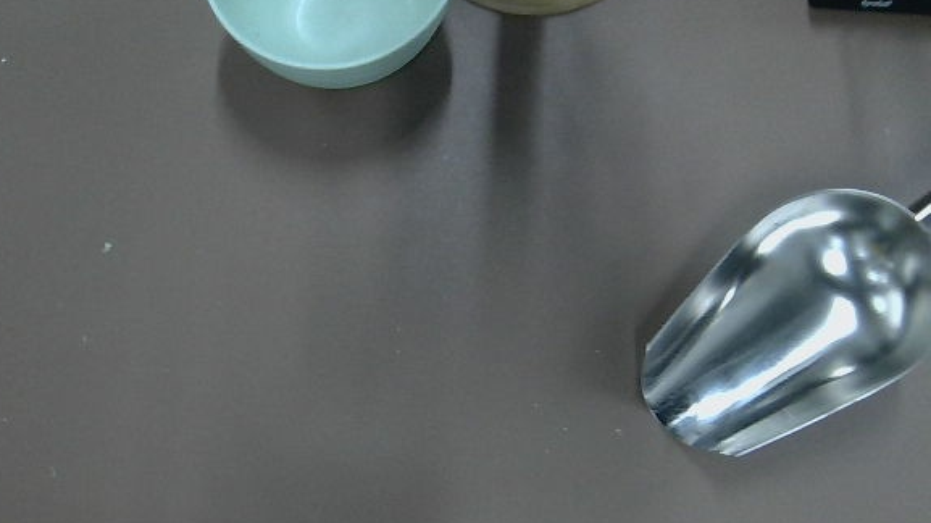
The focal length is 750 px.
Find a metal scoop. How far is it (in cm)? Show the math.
Position in the image: (810, 317)
Edges: (754, 228), (841, 407)
Apparent size = √((841 - 754)² + (407 - 228)²) = 199 px
Real size ≈ 9.6 cm
Distance = focal length × real size / apparent size = 750 × 9.6 / 199 = 36.2 cm
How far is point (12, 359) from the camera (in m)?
0.413
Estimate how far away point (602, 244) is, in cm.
40.4
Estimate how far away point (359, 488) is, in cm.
38.8
